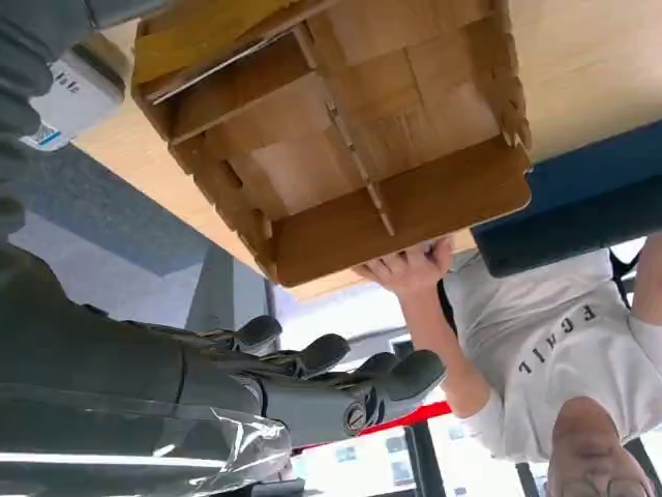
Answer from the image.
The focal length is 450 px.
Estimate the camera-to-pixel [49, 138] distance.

The z-distance from the camera to pixel [49, 138] is 322 mm.

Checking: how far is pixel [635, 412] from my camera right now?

Pixel [635, 412] lies at roughly 828 mm from the camera.

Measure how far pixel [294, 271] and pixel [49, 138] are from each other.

A straight line from pixel [294, 271] to pixel [49, 138] would be 205 mm long.

